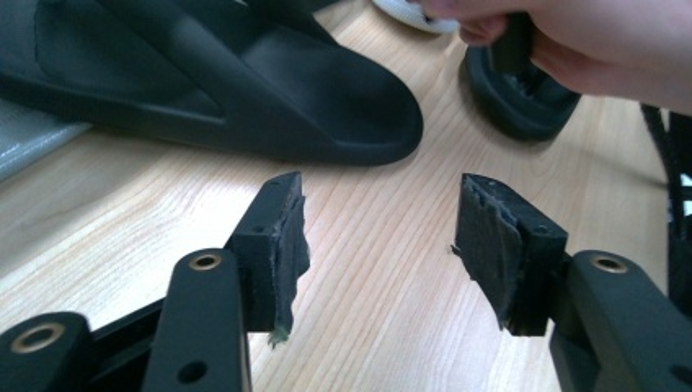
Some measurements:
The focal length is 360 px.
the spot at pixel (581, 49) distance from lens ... 17.5 cm
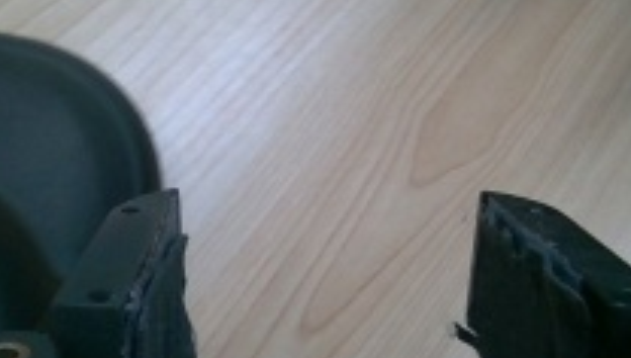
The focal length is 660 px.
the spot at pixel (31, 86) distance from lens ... 16.3 cm
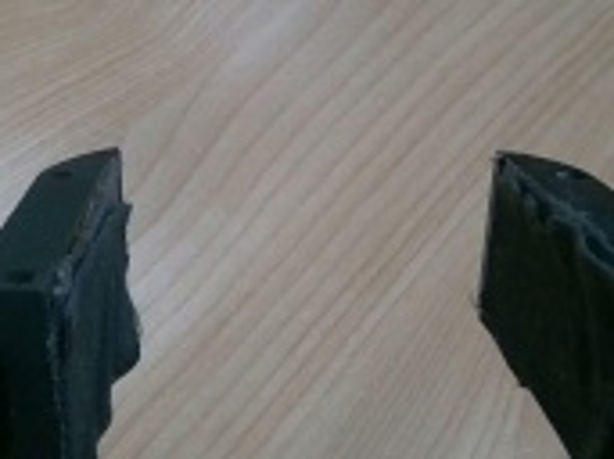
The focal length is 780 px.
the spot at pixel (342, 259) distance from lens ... 20.4 cm
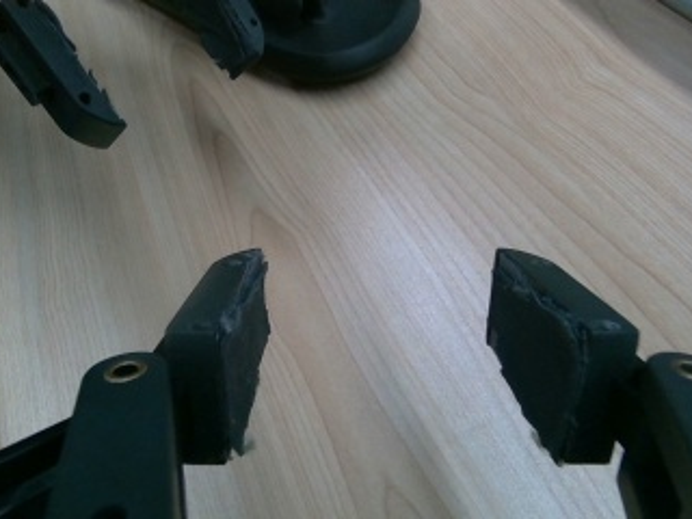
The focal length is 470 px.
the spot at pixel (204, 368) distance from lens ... 6.9 cm
